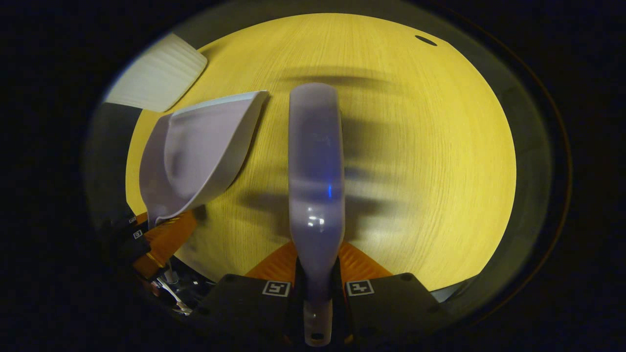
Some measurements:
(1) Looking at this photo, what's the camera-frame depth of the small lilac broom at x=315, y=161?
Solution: About 0.086 m
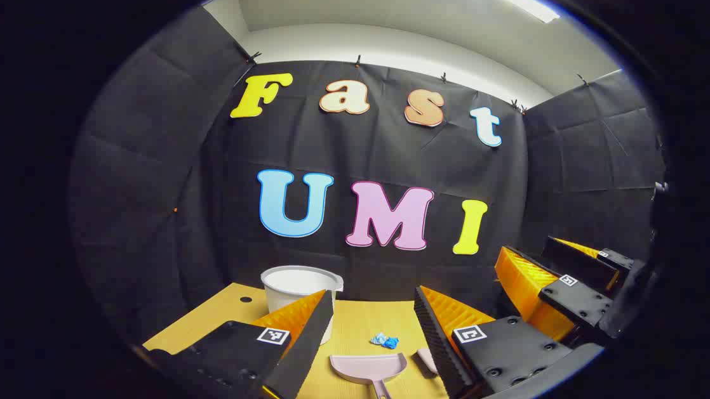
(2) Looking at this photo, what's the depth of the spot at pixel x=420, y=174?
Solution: About 0.854 m
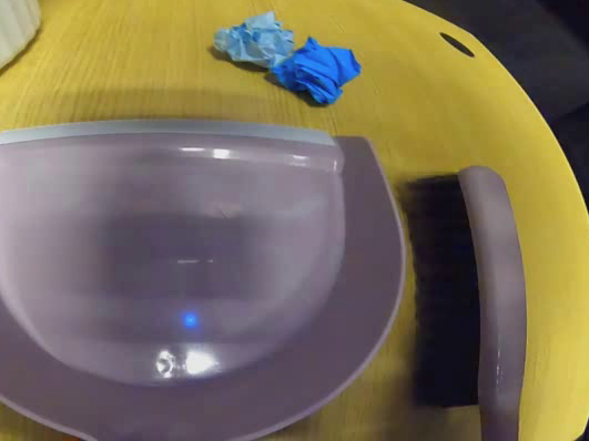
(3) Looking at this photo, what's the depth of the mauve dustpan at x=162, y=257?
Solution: About 0.144 m
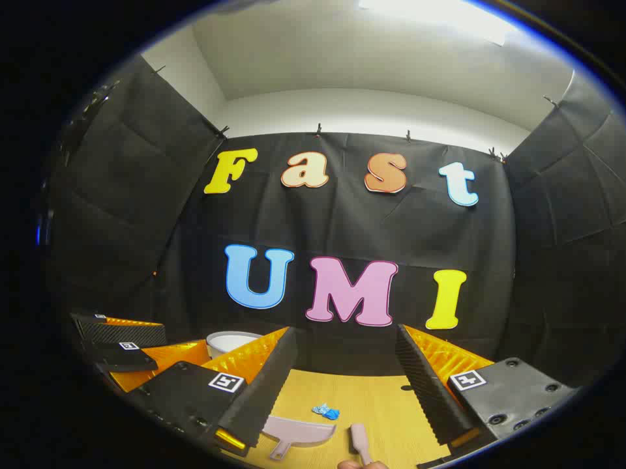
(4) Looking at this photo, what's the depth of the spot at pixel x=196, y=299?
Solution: About 0.894 m
